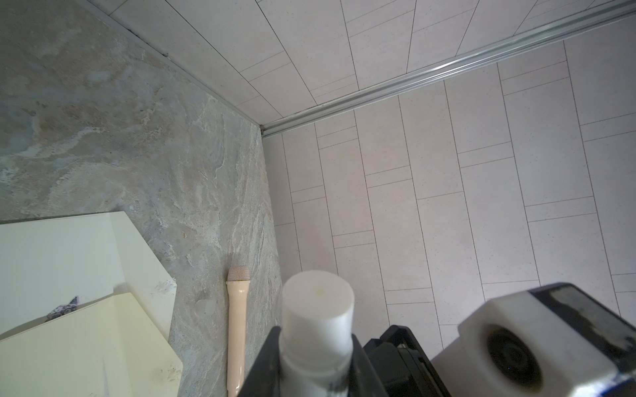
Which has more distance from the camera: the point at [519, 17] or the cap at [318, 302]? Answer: The point at [519, 17].
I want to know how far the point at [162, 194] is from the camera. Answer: 14.4 inches.
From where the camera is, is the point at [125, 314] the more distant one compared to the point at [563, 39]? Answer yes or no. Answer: No.
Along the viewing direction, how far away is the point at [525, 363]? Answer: 3.4 inches.
